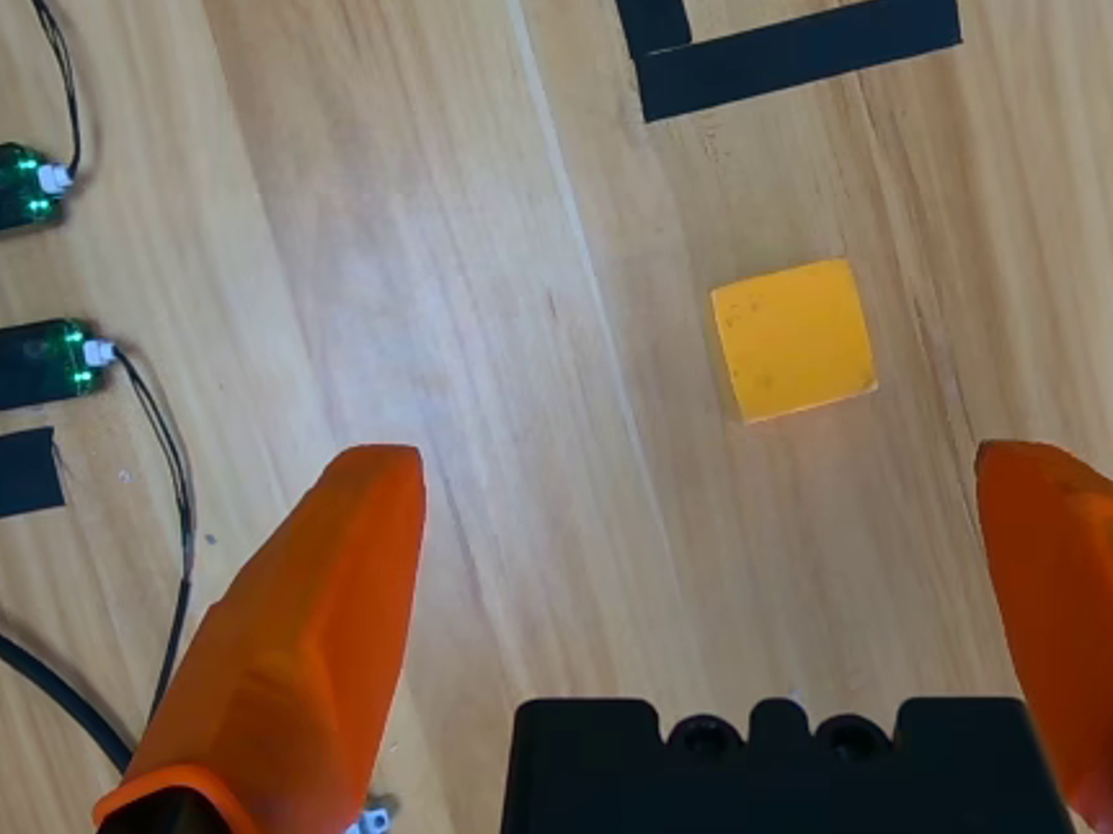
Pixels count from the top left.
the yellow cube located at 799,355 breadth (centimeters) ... 4
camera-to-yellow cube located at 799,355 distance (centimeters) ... 28
